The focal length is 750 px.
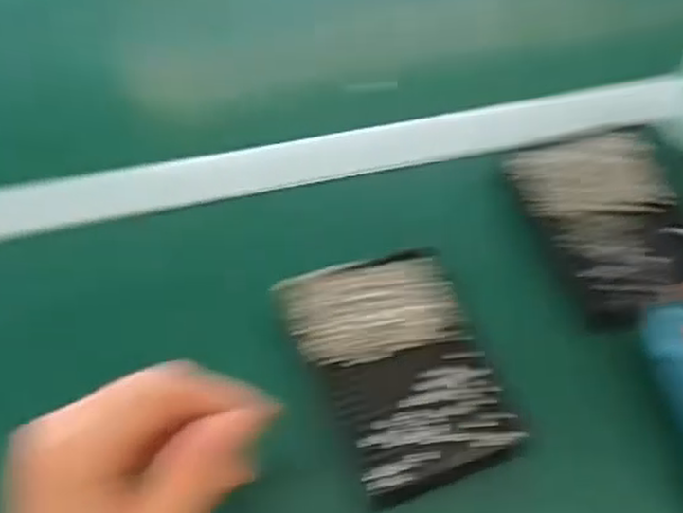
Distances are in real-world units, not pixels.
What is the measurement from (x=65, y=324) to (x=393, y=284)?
21.8 cm

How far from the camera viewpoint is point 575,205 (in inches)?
19.37

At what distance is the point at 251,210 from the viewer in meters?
0.575

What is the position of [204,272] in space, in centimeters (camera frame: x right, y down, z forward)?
(-9.7, 1.5, 56.4)

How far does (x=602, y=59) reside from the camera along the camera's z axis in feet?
3.889

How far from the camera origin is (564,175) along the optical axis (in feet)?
1.655

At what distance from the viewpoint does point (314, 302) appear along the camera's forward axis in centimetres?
42.7

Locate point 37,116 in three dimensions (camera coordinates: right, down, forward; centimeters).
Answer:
(-39.6, -17.5, 107.8)

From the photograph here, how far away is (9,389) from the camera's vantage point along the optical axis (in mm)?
475

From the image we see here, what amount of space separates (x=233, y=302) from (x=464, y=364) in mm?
225

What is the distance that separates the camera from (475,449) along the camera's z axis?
380 millimetres

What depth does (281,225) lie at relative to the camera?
0.585 meters

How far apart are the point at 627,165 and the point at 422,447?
0.250m

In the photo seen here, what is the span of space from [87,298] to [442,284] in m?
0.235

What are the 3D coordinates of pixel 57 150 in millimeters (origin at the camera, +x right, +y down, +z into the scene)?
(-384, -136, 1109)

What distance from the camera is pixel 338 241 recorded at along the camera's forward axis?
0.602 m

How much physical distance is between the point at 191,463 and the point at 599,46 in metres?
1.075
